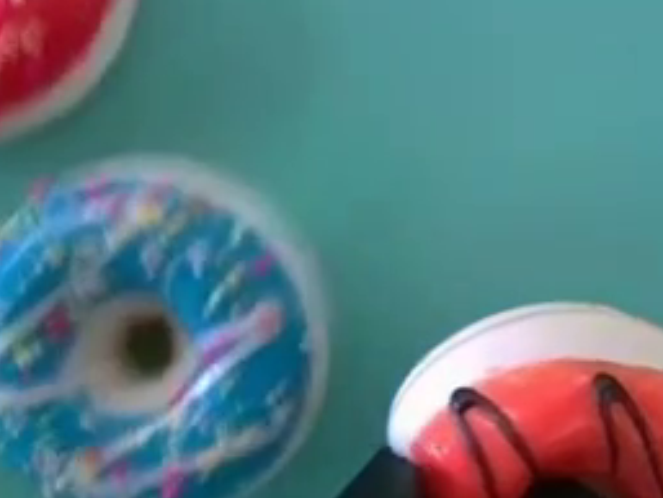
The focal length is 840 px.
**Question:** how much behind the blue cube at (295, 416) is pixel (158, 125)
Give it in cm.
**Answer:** I can't see the blue cube here.

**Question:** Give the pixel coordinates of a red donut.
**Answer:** (579, 450)

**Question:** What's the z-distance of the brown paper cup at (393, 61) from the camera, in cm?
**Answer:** There isn't a brown paper cup in this view.

